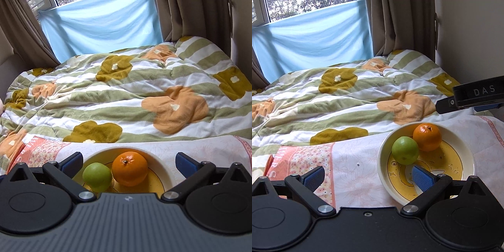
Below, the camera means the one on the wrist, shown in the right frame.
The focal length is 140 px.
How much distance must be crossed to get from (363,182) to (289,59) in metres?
1.44

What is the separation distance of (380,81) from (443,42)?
0.83 m

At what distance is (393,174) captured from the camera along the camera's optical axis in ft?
0.87

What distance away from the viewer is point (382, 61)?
109.0cm

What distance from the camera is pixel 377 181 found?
263 millimetres

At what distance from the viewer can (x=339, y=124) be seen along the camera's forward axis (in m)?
0.64

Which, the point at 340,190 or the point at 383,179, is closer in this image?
the point at 383,179

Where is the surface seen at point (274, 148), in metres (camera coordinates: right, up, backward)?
(-0.510, -0.106, -0.571)

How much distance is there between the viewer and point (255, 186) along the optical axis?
0.206 feet

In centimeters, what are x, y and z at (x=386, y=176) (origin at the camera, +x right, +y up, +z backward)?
(1.7, -9.2, -25.3)

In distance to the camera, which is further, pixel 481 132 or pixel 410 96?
pixel 410 96

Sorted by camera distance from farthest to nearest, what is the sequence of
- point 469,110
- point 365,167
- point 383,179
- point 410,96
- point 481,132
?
point 410,96
point 469,110
point 481,132
point 365,167
point 383,179

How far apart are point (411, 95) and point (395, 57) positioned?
50.7 cm

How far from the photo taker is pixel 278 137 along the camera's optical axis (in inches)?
24.37

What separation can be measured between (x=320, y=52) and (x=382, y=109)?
1009mm

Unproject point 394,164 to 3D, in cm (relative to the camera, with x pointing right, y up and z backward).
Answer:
(3.5, -7.7, -28.0)

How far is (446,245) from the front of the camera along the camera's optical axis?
0.04m

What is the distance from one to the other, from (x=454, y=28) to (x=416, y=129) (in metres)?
1.13

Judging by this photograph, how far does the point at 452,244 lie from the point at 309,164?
31.8 cm

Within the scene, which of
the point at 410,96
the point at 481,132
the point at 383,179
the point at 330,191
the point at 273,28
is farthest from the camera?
the point at 273,28

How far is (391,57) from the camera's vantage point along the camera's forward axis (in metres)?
1.10

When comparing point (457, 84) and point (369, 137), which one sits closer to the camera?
point (369, 137)

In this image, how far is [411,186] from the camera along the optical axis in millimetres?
245
